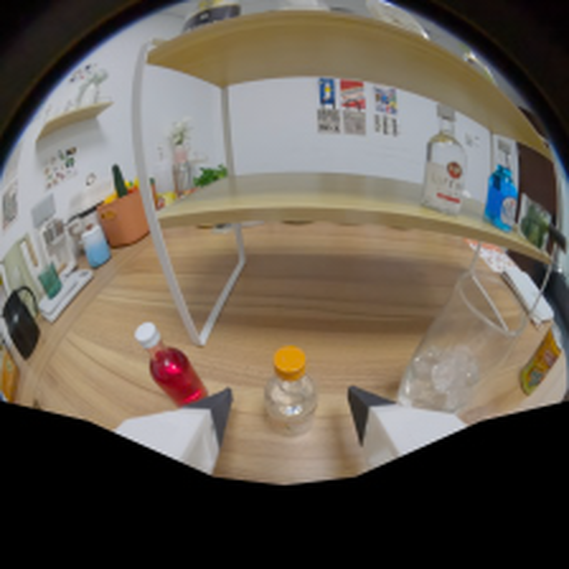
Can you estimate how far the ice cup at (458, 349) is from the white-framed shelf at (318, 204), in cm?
12.7 cm
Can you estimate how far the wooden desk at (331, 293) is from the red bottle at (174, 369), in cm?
23.7 cm
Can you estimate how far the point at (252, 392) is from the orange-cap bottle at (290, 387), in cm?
9.2 cm
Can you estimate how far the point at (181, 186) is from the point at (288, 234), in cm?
35.0 cm
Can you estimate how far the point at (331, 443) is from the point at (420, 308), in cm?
22.7 cm
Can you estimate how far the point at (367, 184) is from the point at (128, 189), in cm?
62.1 cm
